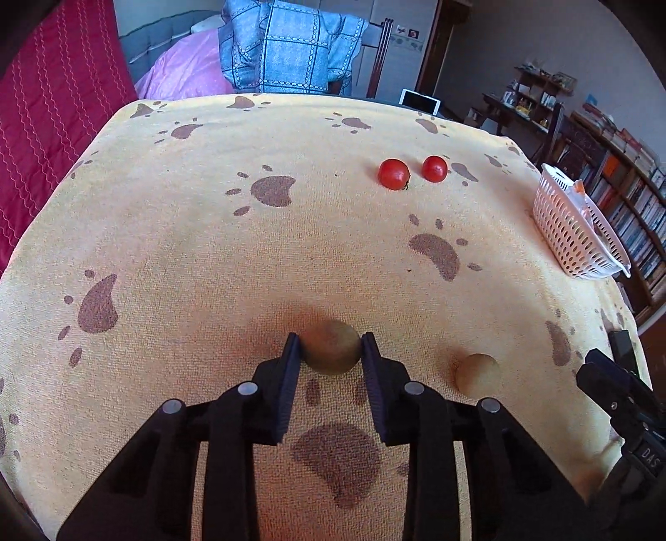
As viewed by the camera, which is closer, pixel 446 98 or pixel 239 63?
pixel 239 63

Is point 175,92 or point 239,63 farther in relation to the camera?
point 175,92

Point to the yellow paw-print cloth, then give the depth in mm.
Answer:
(208, 233), 162 mm

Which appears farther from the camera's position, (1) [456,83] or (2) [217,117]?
(1) [456,83]

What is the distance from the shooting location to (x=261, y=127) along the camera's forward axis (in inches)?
10.40

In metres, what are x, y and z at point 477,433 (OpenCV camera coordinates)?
(0.045, 0.049, 0.058)

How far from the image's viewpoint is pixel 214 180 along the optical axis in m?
0.196

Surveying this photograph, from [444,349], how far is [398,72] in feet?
12.771

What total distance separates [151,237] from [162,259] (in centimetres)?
2.5

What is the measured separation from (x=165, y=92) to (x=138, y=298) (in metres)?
1.199

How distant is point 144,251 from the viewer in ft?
0.467

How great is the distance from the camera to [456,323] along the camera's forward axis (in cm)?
15.3

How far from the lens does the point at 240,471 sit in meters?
0.045

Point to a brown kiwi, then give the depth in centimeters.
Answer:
(331,350), 10.9 centimeters

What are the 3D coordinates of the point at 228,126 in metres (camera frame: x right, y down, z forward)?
(-0.124, -0.180, 0.255)

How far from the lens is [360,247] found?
0.581 feet

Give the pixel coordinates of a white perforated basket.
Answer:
(570,225)

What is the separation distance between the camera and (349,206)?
201mm

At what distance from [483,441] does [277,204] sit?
19.0cm

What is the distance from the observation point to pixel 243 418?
65mm
